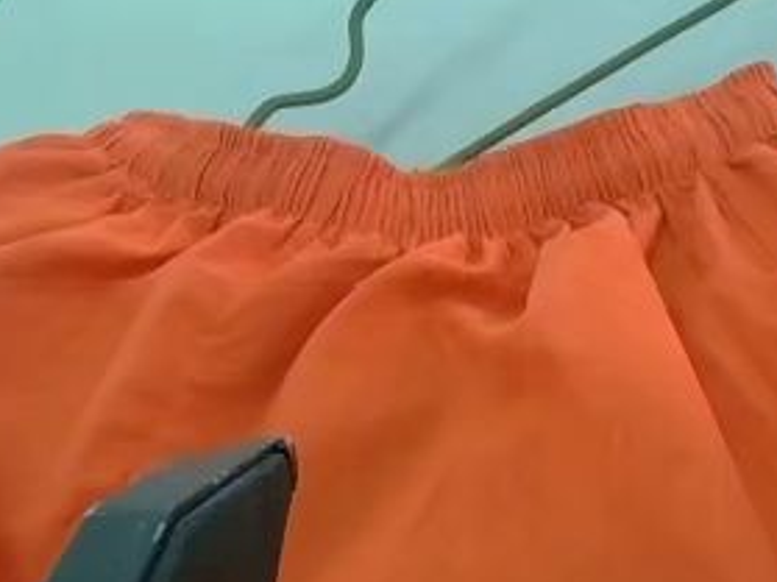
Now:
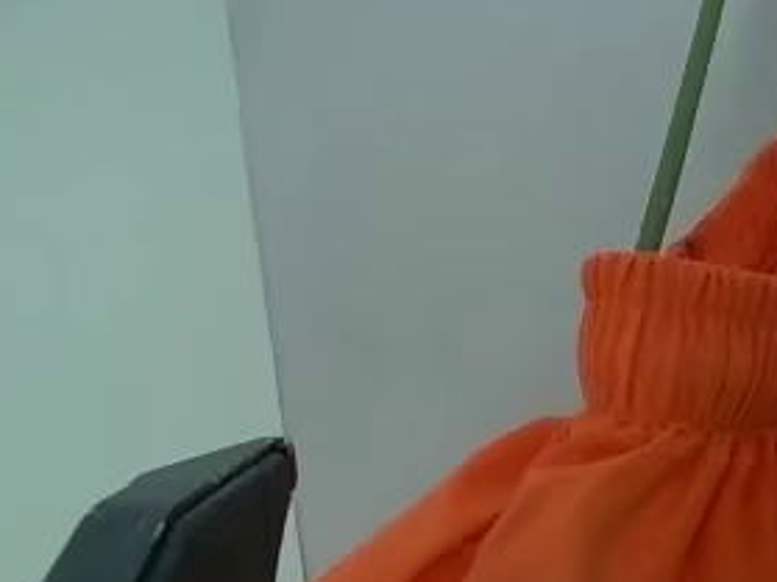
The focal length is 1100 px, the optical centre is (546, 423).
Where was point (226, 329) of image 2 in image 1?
out of view
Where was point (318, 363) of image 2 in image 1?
out of view
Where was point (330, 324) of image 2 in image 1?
out of view
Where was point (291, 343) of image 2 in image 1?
out of view
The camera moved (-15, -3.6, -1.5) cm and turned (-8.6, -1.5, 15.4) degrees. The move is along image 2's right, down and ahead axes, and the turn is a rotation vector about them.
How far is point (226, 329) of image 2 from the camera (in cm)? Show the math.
Same point in image 1: out of view, so can't triangulate
Estimated depth ≈ 44.0 cm
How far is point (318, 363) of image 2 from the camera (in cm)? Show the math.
Same point in image 1: out of view, so can't triangulate
Estimated depth ≈ 41.2 cm
